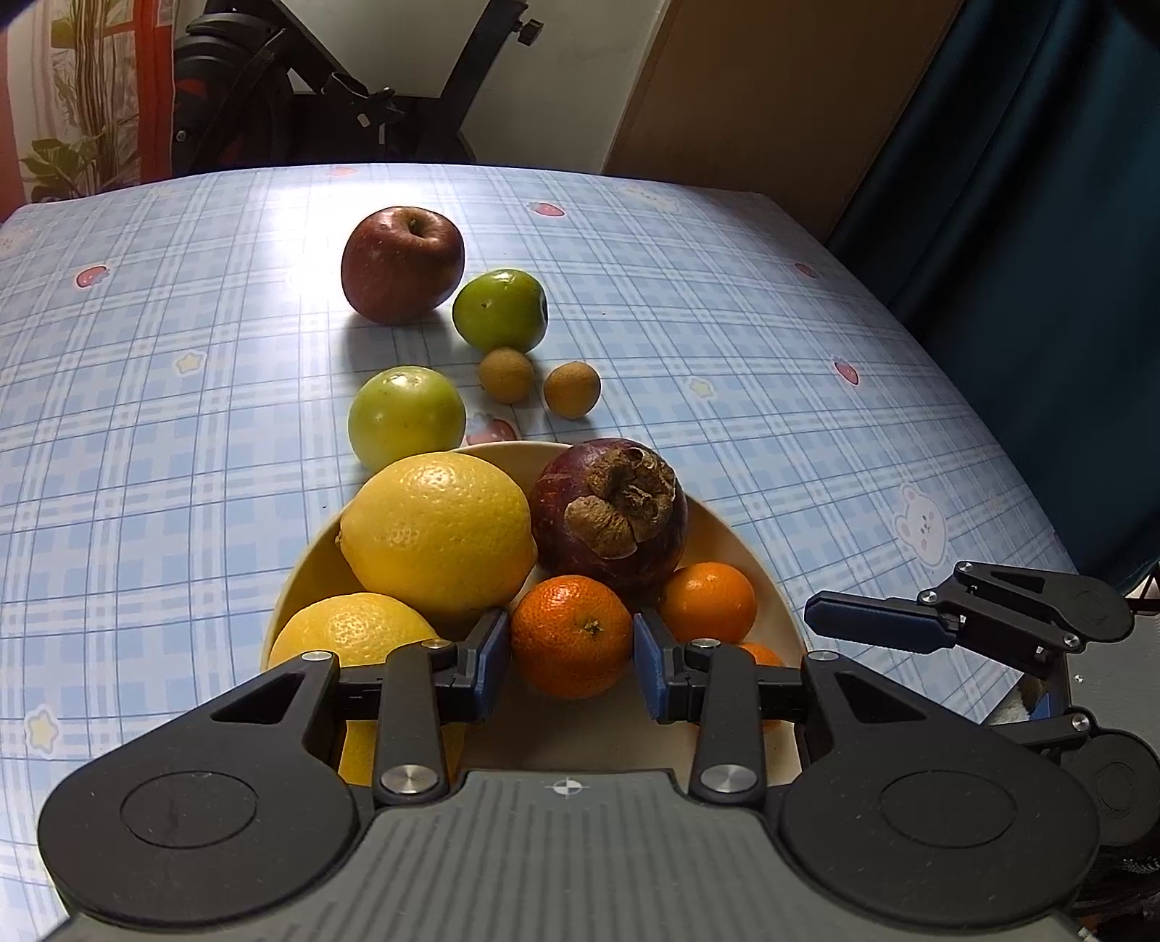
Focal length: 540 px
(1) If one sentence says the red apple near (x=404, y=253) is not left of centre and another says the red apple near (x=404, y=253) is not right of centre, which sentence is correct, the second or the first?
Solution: The second.
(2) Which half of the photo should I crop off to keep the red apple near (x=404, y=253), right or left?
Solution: Right.
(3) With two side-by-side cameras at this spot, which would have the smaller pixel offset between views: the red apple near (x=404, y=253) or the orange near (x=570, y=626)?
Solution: The red apple.
